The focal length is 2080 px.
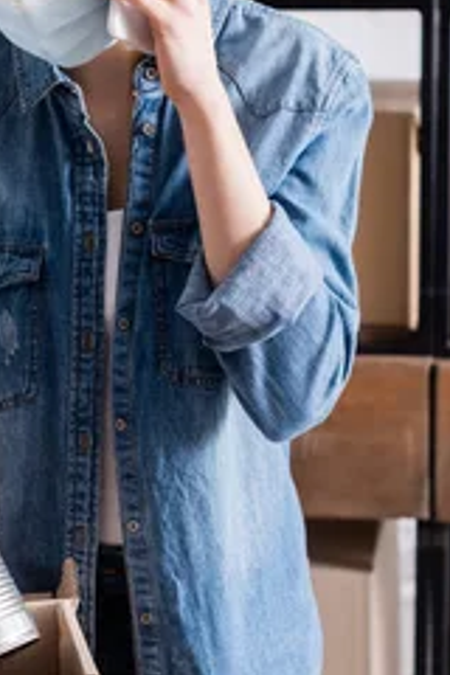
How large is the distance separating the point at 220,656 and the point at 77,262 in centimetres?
35

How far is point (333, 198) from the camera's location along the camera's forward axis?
1668 mm

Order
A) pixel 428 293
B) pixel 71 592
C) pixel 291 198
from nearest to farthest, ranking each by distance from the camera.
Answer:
1. pixel 71 592
2. pixel 291 198
3. pixel 428 293

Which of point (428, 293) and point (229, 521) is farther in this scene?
point (428, 293)

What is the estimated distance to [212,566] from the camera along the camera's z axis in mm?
1714

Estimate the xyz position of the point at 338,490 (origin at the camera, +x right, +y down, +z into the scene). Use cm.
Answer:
(15, 20, 267)

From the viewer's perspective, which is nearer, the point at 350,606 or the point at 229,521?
the point at 229,521

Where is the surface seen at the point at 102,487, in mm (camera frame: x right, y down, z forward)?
(-102, 125, 1729)

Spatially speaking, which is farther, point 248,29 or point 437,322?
point 437,322

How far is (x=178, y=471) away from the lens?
170 centimetres

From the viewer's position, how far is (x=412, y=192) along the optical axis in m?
2.64

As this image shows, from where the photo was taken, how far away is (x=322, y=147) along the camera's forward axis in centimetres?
166

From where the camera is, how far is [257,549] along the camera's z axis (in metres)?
1.77

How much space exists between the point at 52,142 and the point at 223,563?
0.38 m

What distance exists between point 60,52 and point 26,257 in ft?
0.58

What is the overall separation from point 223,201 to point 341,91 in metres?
0.20

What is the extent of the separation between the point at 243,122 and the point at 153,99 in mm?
83

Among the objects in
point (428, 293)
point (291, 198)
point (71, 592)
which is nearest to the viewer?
point (71, 592)

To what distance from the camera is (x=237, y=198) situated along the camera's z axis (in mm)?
1528

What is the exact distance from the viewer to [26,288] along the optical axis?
5.65 ft

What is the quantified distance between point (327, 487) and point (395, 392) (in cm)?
15

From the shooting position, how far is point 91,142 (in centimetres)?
171

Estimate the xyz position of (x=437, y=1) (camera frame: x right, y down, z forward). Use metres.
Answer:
(0.26, -0.41, 2.56)
